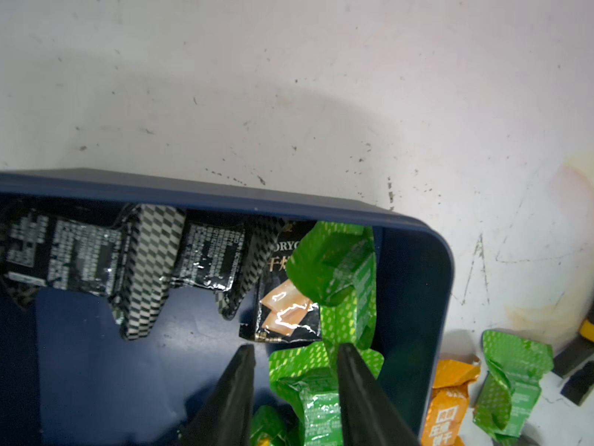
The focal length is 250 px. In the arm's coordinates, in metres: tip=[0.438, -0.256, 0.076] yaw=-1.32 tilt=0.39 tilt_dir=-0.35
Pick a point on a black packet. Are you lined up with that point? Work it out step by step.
Black packet: pixel (307, 333)
Spot straight below the gripper: (279, 307)
Error right in the image: about 0.016 m
Error up in the image: about -0.018 m
Image right, in the arm's axes = (cos(yaw), sin(yaw)) = (cos(-1.32), sin(-1.32)) = (0.248, -0.969)
Image up, in the arm's axes = (-sin(yaw), cos(yaw)) = (0.969, 0.248)
Move = error right * image right + error up * image up = 0.016 * (0.248, -0.969) + (-0.018) * (0.969, 0.248) = (-0.013, -0.020) m
Goal = tip + move = (0.438, -0.256) + (-0.013, -0.020) = (0.425, -0.276) m
Length of the move = sqrt((-0.013)^2 + (-0.020)^2) = 0.024 m
Lined up (within 0.02 m)? 0.024 >= 0.02, so no
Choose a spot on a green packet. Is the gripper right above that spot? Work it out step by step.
Green packet: pixel (520, 359)
Spot straight below the gripper: (279, 307)
Error right in the image: about 0.194 m
Error up in the image: about -0.070 m
Image right, in the arm's axes = (cos(yaw), sin(yaw)) = (cos(-1.32), sin(-1.32)) = (0.248, -0.969)
Image up, in the arm's axes = (-sin(yaw), cos(yaw)) = (0.969, 0.248)
Move = error right * image right + error up * image up = 0.194 * (0.248, -0.969) + (-0.070) * (0.969, 0.248) = (-0.020, -0.205) m
Goal = tip + move = (0.438, -0.256) + (-0.020, -0.205) = (0.418, -0.461) m
Length of the move = sqrt((-0.020)^2 + (-0.205)^2) = 0.206 m
Lined up (within 0.02 m)? 0.206 >= 0.02, so no
